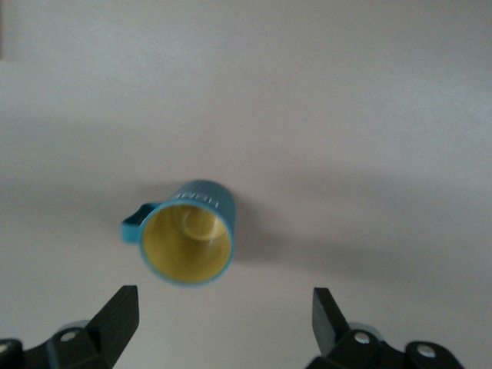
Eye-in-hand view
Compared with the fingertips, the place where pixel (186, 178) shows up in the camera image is higher.
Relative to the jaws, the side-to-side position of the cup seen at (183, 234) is 6.3 centimeters left.
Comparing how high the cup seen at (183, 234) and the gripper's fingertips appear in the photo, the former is higher.
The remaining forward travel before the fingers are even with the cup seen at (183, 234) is 18.3 centimeters.
